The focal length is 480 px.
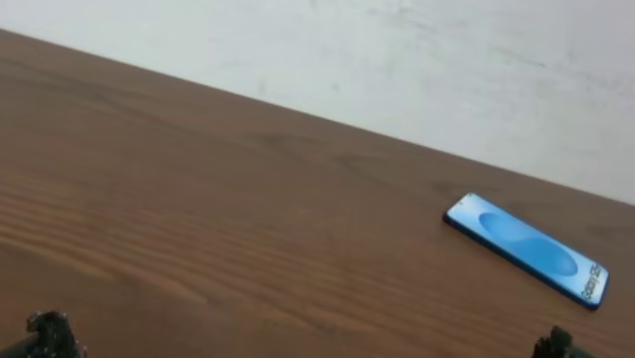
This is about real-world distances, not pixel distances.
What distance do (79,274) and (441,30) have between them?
0.46 meters

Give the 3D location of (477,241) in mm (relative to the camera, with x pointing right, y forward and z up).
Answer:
(154, 467, -61)

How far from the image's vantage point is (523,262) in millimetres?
448

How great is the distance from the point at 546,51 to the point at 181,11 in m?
0.43

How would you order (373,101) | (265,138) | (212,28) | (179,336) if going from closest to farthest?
1. (179,336)
2. (265,138)
3. (212,28)
4. (373,101)

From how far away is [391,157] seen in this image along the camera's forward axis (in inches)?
22.60

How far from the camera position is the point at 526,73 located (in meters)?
0.58

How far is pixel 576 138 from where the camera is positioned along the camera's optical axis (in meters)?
0.62

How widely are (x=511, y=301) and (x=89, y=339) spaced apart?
1.066 feet

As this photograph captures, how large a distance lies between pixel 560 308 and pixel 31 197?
17.26 inches

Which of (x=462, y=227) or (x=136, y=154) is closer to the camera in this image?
(x=136, y=154)

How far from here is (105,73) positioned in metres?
0.55

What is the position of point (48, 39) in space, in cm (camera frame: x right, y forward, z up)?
(-32.9, 57.9, 17.1)

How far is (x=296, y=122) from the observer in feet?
1.92

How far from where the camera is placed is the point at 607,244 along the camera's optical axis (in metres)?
0.55

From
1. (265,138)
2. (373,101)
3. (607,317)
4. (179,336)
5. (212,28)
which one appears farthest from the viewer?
(373,101)

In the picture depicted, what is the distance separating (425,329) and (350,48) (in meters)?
0.35

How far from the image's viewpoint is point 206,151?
18.39 inches

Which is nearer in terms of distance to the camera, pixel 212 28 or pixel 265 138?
pixel 265 138

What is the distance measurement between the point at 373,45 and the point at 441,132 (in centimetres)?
14.4

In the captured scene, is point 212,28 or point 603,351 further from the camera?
point 212,28

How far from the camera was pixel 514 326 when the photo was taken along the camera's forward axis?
0.38 m

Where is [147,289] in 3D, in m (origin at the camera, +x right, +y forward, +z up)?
(-0.110, 0.306, -0.071)
